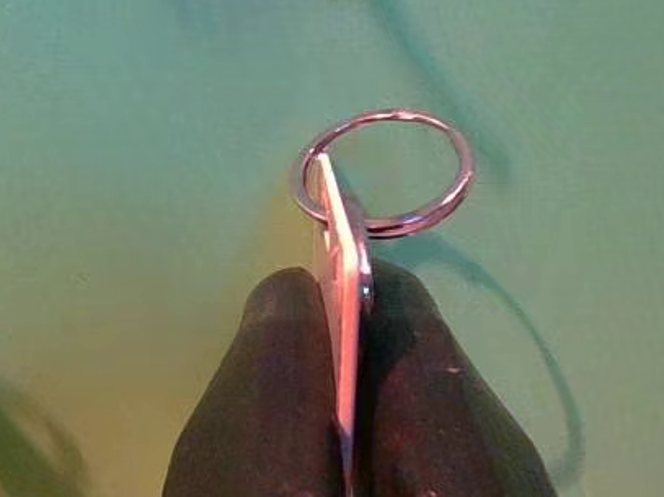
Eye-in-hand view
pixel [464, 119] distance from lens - 0.112m
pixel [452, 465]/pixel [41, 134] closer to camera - Pixel [452, 465]
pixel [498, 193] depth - 0.119m
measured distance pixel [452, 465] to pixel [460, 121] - 0.064m
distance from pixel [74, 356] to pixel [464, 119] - 0.074m
